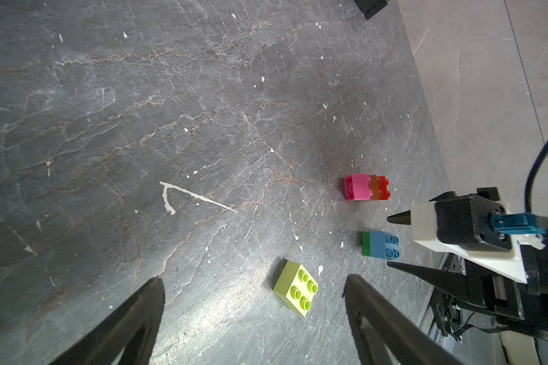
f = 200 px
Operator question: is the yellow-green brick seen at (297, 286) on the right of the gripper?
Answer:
yes
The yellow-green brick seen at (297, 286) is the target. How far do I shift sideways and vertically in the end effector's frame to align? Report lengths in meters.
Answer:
right: 0.039, down: 0.084
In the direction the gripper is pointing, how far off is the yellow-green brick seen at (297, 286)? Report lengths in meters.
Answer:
0.062
